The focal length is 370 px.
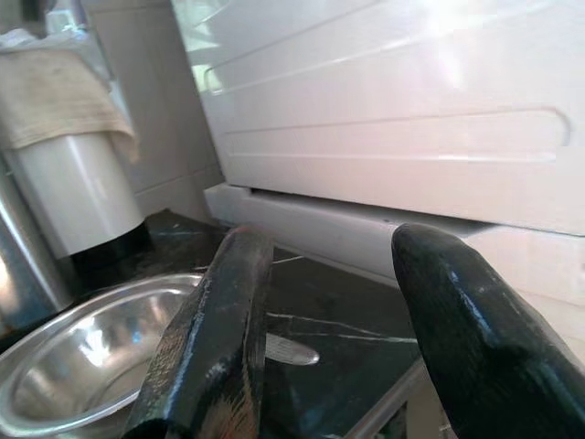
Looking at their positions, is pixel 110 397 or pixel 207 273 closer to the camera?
pixel 207 273

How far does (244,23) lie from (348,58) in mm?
154

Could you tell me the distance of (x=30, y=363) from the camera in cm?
22.8

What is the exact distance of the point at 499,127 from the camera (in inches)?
9.54

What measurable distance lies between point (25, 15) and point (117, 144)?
0.555 ft

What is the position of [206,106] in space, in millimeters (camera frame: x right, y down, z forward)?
(-123, -156, 536)

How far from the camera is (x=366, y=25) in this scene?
292mm

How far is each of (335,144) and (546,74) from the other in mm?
187

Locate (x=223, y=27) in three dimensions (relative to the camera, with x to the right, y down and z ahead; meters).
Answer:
(-0.080, -0.223, 0.438)

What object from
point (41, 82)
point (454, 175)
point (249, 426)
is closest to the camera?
point (249, 426)

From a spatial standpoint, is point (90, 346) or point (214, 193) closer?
point (90, 346)

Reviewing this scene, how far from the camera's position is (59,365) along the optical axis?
0.24 metres

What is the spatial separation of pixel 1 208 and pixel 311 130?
302 mm

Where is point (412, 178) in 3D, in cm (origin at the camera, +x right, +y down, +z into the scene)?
(10.5, -2.9, 31.1)

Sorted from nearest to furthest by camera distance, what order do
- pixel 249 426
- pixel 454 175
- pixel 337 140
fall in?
pixel 249 426, pixel 454 175, pixel 337 140

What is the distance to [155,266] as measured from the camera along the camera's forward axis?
0.45 meters

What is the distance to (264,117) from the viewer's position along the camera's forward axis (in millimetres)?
441

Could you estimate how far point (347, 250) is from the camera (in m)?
0.40

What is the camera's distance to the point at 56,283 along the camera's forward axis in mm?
369

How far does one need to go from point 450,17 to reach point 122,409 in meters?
0.30

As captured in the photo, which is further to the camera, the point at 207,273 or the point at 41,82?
the point at 41,82

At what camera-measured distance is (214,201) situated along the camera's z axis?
63.0cm

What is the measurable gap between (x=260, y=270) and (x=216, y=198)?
56.3 centimetres
